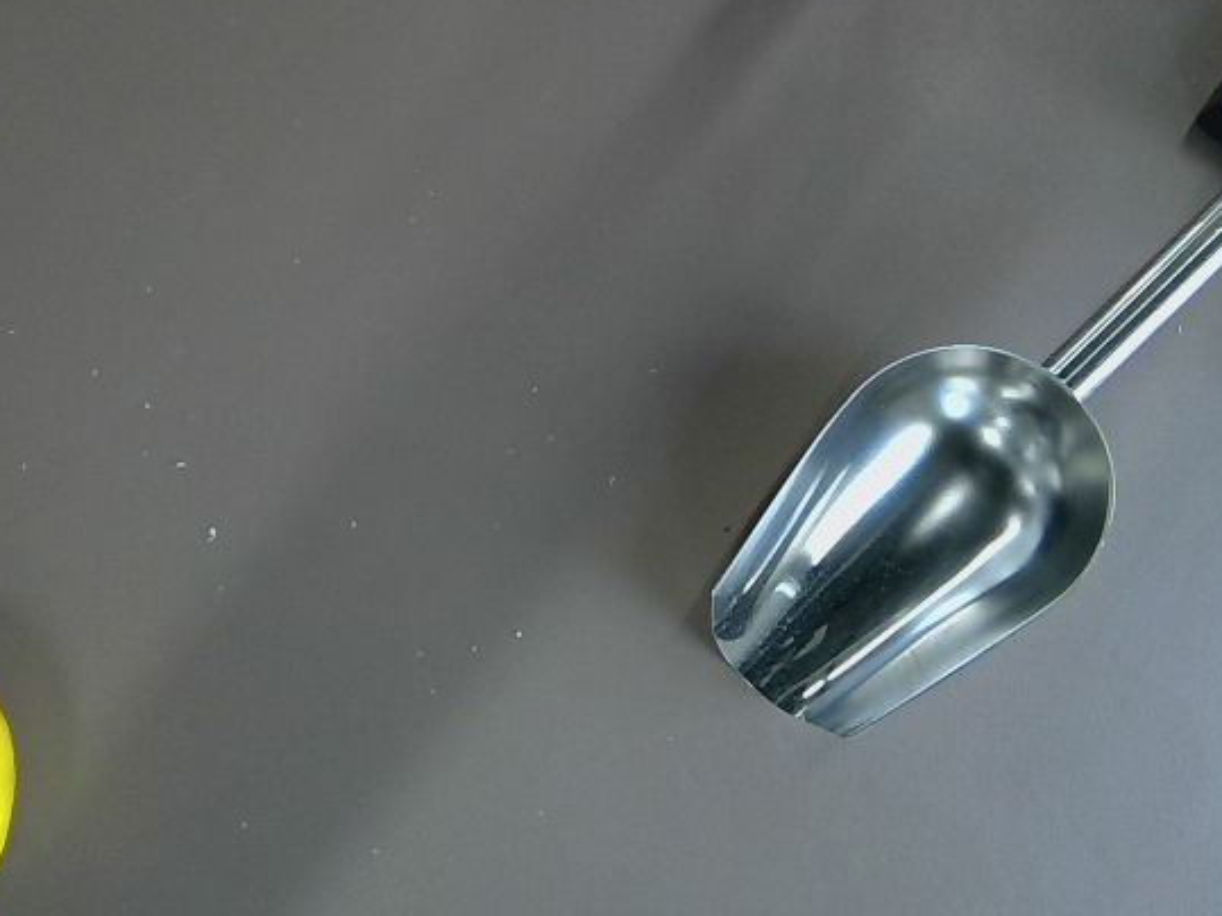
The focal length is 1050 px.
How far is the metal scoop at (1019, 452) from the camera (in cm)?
34.5
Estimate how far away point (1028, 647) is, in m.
0.383
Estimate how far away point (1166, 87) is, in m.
0.416
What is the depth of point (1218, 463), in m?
0.397
